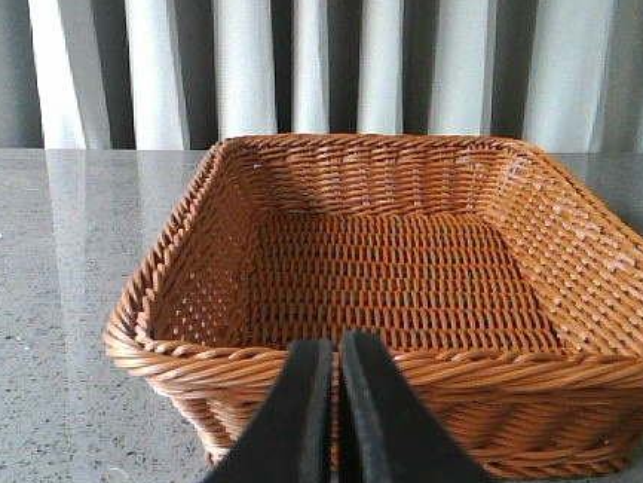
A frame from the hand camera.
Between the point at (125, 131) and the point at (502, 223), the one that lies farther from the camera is the point at (125, 131).
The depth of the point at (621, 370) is 25.8 cm.
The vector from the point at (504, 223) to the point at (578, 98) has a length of 28.2 cm.
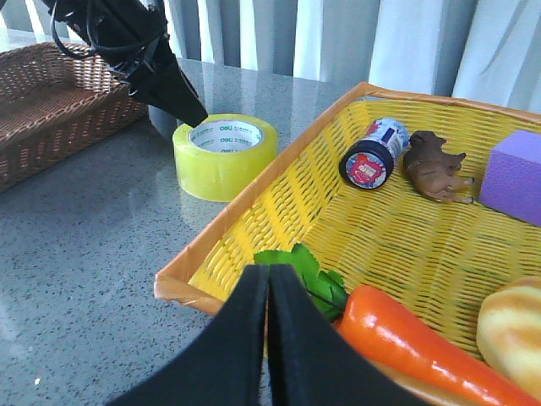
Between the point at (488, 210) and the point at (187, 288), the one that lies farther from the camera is the point at (488, 210).
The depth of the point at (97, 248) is 35.9 cm.
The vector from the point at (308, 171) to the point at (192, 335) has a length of 16.7 cm.
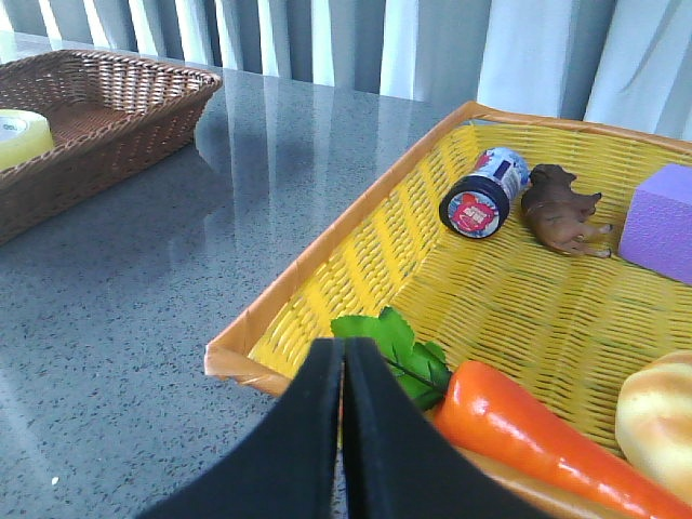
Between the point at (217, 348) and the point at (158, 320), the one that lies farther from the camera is the point at (158, 320).
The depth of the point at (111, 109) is 64.5 cm.
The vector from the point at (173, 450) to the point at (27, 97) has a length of 51.6 cm.
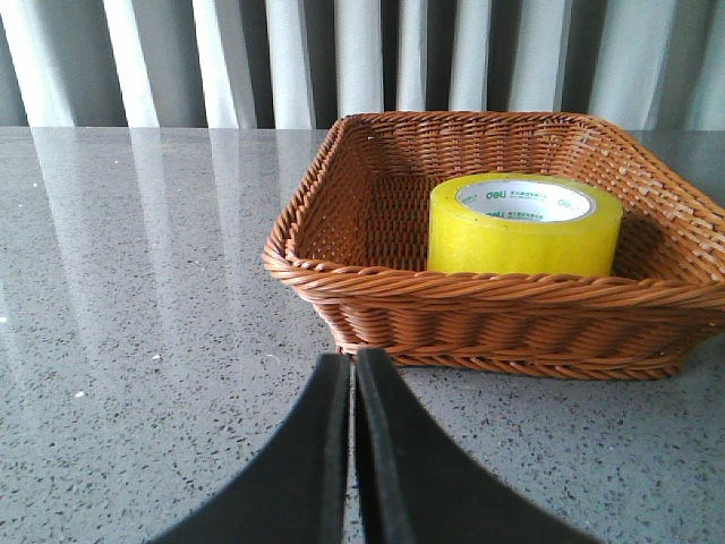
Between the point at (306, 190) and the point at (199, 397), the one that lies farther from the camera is the point at (306, 190).
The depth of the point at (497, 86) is 73.4 cm.
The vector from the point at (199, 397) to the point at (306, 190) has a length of 14.2 cm.
